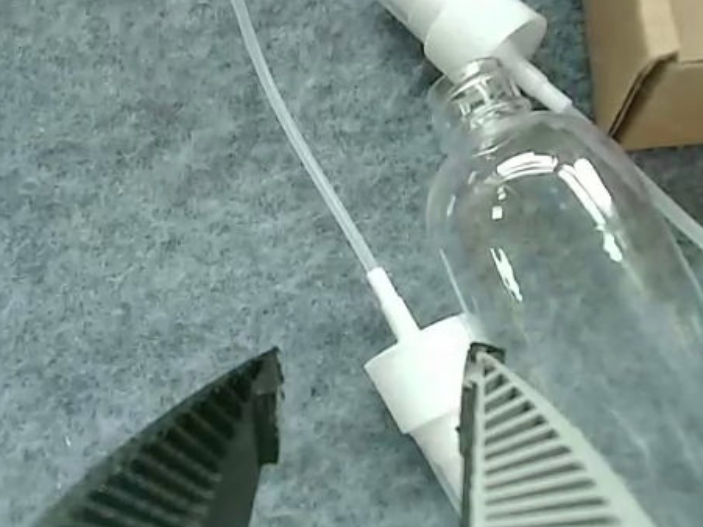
(1) Report the depth value at the spot at column 368, row 27. Answer in a sentence.
Solution: Measured from the camera, the spot at column 368, row 27 is 0.181 m away.
(2) Hey, which is nearer the camera, the spot at column 427, row 25 or the spot at column 535, row 251? Answer in a sentence.
Solution: Between the spot at column 427, row 25 and the spot at column 535, row 251, the one closer to the camera is the spot at column 535, row 251.
(3) How far off is the spot at column 300, row 61 from whoever took this picture? Answer in a sentence.
Solution: Measured from the camera, the spot at column 300, row 61 is 0.182 m away.
(4) Estimate the distance from the camera to the spot at column 661, row 123. Answer in a sentence.
Solution: The camera sees the spot at column 661, row 123 at a depth of 0.150 m.
(5) What's the camera depth reading for the spot at column 434, row 398? Answer in a sentence.
Solution: The image puts the spot at column 434, row 398 at a depth of 0.141 m.
(6) How far from the camera would you say the spot at column 426, row 357 is? Answer in a sentence.
Solution: The spot at column 426, row 357 lies at roughly 0.143 m from the camera.
(7) How far is the spot at column 300, row 61 located from the spot at column 661, row 123? Answer in a sentence.
Solution: The distance from the spot at column 300, row 61 to the spot at column 661, row 123 is 0.086 m.
